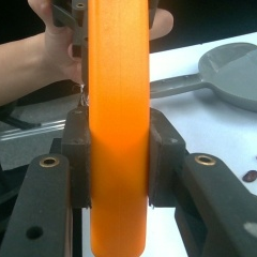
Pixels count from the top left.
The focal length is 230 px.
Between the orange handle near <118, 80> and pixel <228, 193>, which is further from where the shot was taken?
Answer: the orange handle near <118, 80>
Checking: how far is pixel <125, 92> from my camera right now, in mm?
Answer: approx. 85 mm
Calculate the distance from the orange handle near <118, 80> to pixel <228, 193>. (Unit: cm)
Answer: approx. 4.9 cm
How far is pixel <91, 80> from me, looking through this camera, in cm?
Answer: approx. 8.5 cm
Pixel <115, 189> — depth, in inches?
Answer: approx. 3.4 in
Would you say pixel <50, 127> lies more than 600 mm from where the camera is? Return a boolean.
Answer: true
